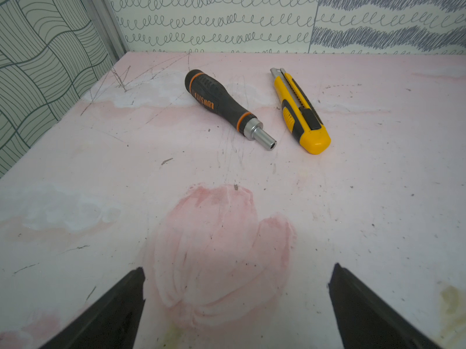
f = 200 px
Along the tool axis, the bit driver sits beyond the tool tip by seven inches.
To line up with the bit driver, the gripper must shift left.
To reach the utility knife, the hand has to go right.
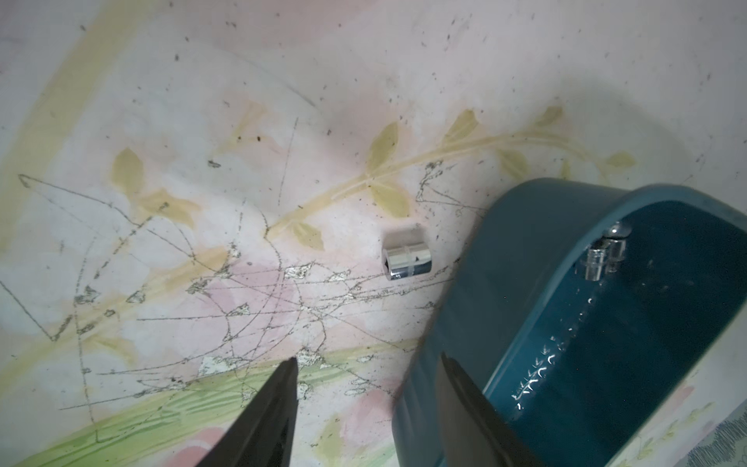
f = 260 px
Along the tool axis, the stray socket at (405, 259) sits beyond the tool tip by three inches.
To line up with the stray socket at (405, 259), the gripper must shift right.
